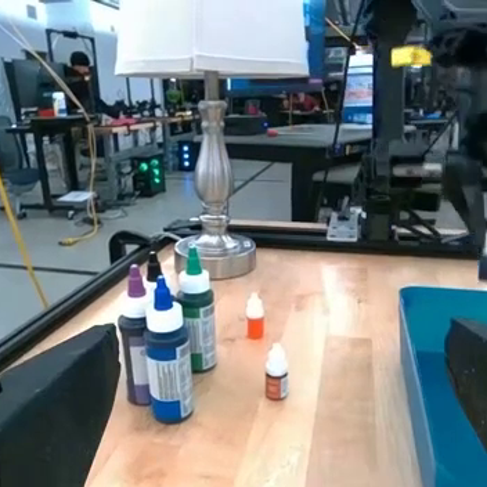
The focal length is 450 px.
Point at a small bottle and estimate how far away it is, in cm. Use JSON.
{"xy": [276, 367], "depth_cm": 38.2}
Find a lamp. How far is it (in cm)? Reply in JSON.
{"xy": [210, 40], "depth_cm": 47.3}
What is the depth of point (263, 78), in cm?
52.0
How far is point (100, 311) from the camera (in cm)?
54.2
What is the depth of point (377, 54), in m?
0.658
